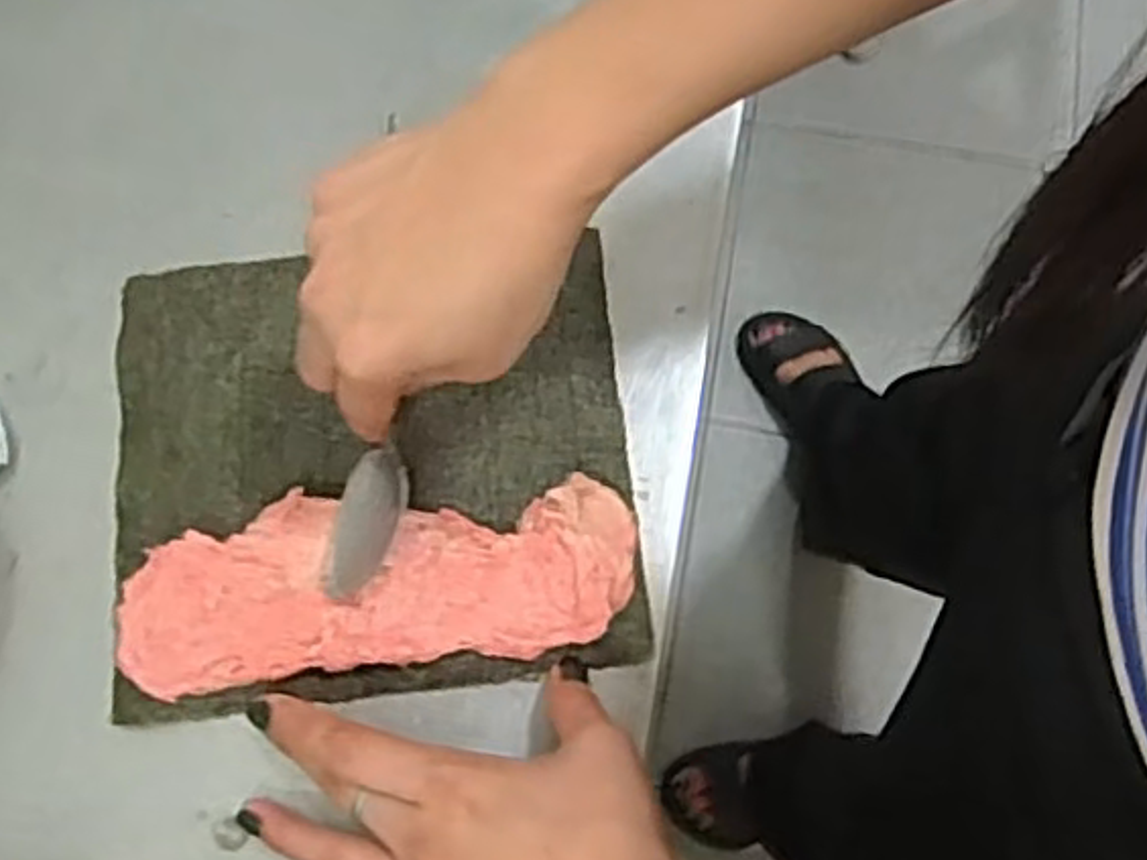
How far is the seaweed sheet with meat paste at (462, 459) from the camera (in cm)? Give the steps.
Endpoints: (116, 479), (631, 479)
Real size ≈ 19.7 cm
Apparent size = 631 - 116 = 515 px
Focal length ≈ 1170 px
Depth = focal length × real size / apparent size = 1170 × 19.7 / 515 = 44.8 cm
